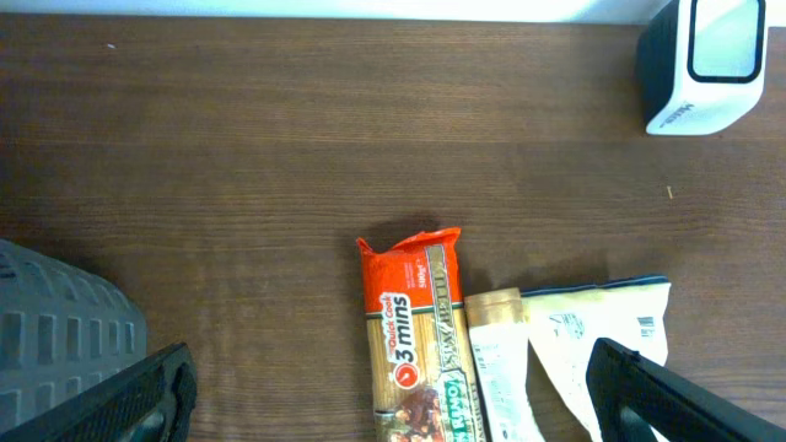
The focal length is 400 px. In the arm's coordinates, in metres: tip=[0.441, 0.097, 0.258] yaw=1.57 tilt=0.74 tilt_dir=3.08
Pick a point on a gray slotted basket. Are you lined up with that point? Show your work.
Gray slotted basket: at (71, 323)
Spot straight below the gripper: (375, 343)
Gap right in the image ≈ -0.183 m
Gap up in the image ≈ 0.010 m
Image right, in the arm's axes = (cos(yaw), sin(yaw)) = (cos(1.57), sin(1.57)) = (0.001, 1.000)
Image up, in the arm's axes = (-sin(yaw), cos(yaw)) = (-1.000, 0.001)
Move = gap right × image right + gap up × image up = -0.183 × (0.001, 1.000) + 0.010 × (-1.000, 0.001) = (-0.010, -0.183) m
Target = tip + move = (0.441, 0.097) + (-0.010, -0.183) = (0.431, -0.086) m
Distance to move = √((-0.010)² + (-0.183)²) = 0.183 m
Lined up (within 0.02 m)? 0.183 ≥ 0.02, so no
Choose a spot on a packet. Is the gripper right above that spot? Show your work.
Packet: at (426, 403)
Spot straight below the gripper: (375, 343)
Gap right in the image ≈ 0.041 m
Gap up in the image ≈ -0.045 m
Image right, in the arm's axes = (cos(yaw), sin(yaw)) = (cos(1.57), sin(1.57)) = (0.001, 1.000)
Image up, in the arm's axes = (-sin(yaw), cos(yaw)) = (-1.000, 0.001)
Move = gap right × image right + gap up × image up = 0.041 × (0.001, 1.000) + (-0.045) × (-1.000, 0.001) = (0.045, 0.041) m
Target = tip + move = (0.441, 0.097) + (0.045, 0.041) = (0.486, 0.138) m
Distance to move = √(0.045² + 0.041²) = 0.061 m
Lined up (within 0.02 m)? 0.061 ≥ 0.02, so no
